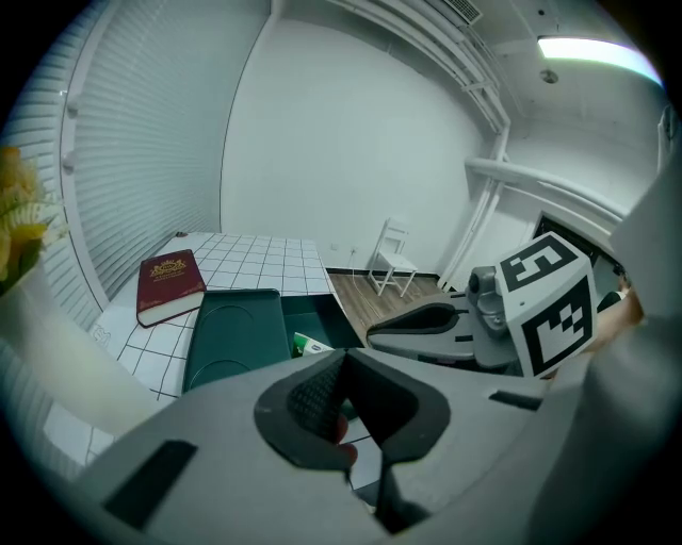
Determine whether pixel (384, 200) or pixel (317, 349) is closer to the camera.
Pixel (317, 349), by the look of it.
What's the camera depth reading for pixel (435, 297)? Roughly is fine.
About 17 centimetres from the camera.
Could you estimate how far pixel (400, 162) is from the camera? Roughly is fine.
150 centimetres.
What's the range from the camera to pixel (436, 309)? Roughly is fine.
It's roughly 16 centimetres from the lens.
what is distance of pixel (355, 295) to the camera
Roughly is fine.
The camera is 179 centimetres from pixel (355, 295).
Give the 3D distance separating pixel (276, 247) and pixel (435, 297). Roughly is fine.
approx 61 centimetres
